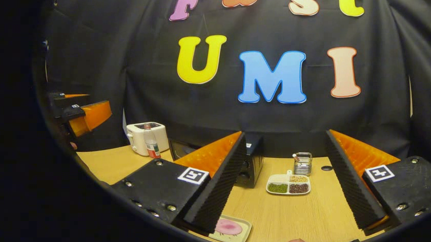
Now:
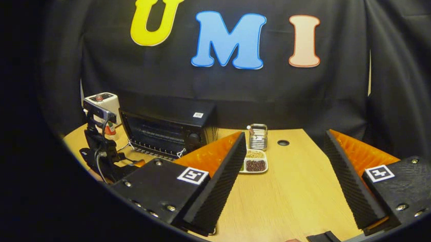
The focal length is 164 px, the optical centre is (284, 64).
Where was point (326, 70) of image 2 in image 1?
[367, 97]
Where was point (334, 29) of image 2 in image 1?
[371, 56]
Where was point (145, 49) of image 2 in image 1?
[192, 86]
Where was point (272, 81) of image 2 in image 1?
[316, 112]
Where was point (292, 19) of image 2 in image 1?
[330, 52]
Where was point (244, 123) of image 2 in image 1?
[290, 152]
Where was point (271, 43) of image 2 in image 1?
[312, 77]
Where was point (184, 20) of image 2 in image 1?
[229, 60]
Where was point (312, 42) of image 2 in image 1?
[351, 73]
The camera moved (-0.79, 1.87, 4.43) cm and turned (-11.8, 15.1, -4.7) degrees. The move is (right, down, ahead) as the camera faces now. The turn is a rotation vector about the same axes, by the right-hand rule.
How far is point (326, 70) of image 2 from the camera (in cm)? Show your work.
Match in image 1: (367, 97)
Lens distortion: too large to triangulate
Depth by eye ≈ 83.0 cm
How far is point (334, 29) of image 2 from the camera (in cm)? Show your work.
Match in image 1: (371, 56)
Lens distortion: too large to triangulate
Depth by eye ≈ 84.1 cm
